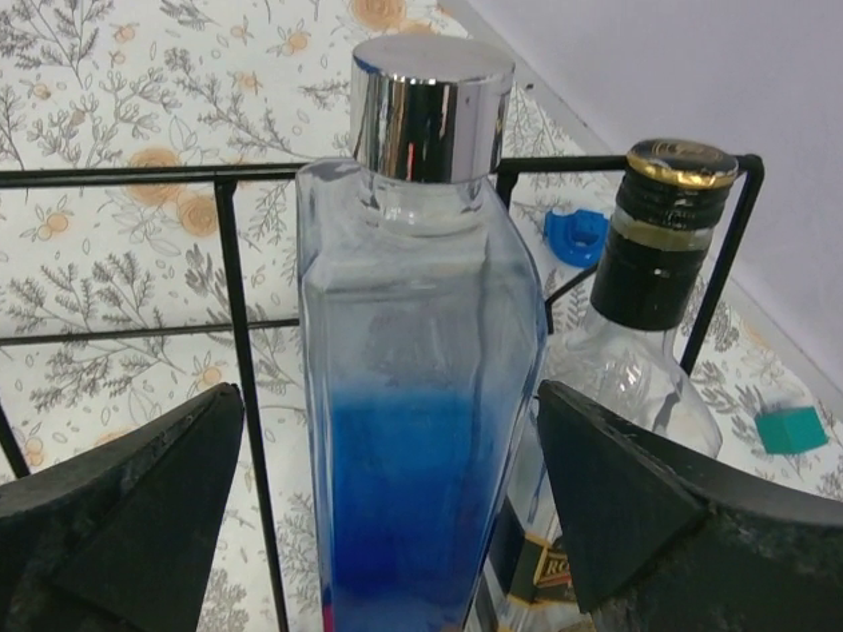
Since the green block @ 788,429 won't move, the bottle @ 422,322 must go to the right in the image to meet it.
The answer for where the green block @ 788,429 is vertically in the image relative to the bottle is down.
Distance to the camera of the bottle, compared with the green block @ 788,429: closer.
